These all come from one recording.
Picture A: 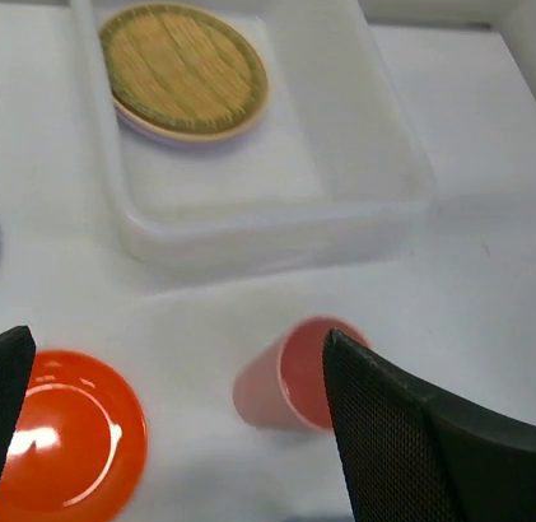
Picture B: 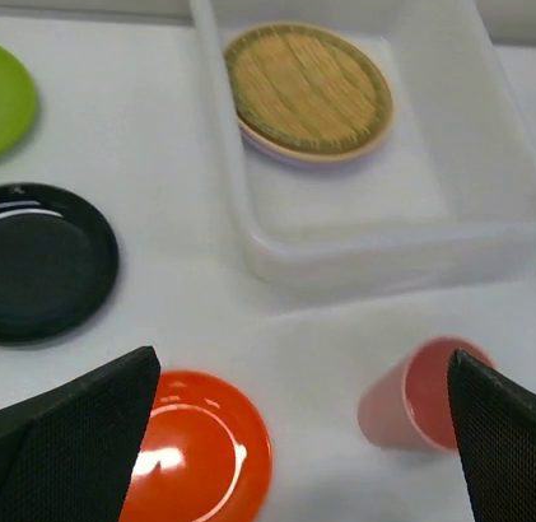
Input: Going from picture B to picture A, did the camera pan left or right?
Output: right
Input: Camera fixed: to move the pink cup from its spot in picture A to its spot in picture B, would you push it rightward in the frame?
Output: yes
